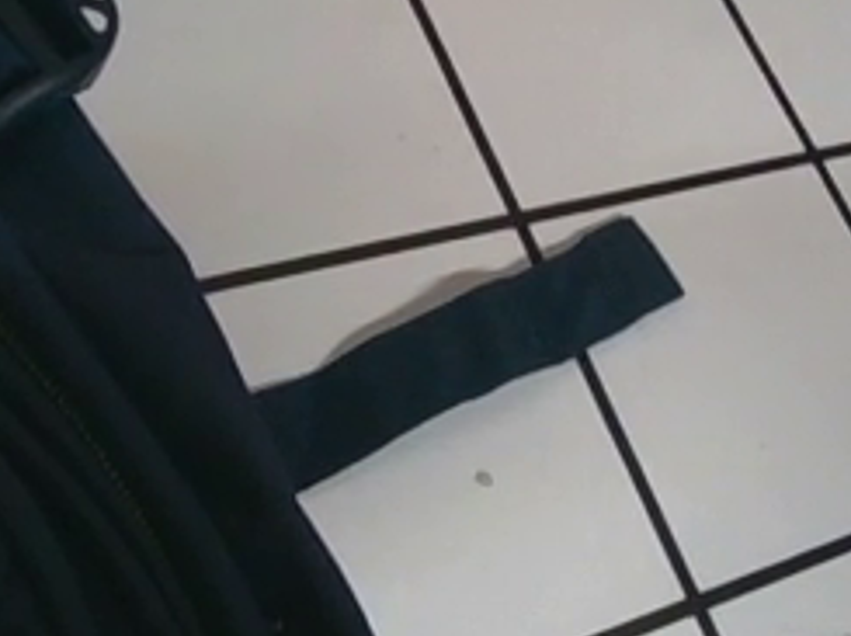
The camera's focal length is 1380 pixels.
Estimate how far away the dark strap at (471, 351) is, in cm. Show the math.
Real size ~ 2.1 cm
Opposite edges: (448, 304), (489, 389)
Size in pixels = sqrt((489 - 448)**2 + (389 - 304)**2) = 94 px
Distance from the camera = focal length * real size / size in pixels = 1380 * 2.1 / 94 = 30.8 cm
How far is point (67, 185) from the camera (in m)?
0.221
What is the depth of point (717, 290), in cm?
34.9
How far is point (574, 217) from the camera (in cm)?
34.5
